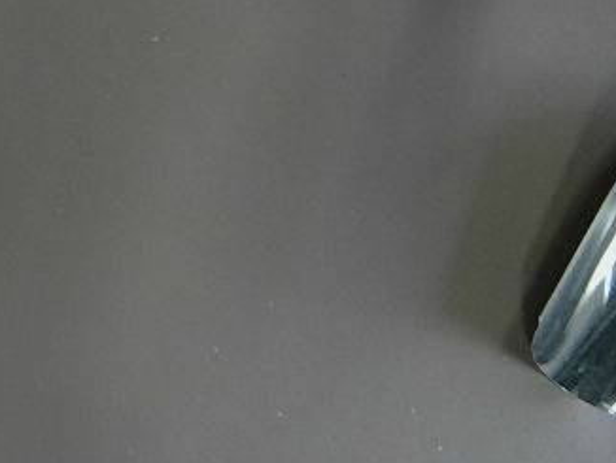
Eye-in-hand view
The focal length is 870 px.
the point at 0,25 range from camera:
33 centimetres.
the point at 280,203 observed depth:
36 centimetres.
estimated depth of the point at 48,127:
34 centimetres.
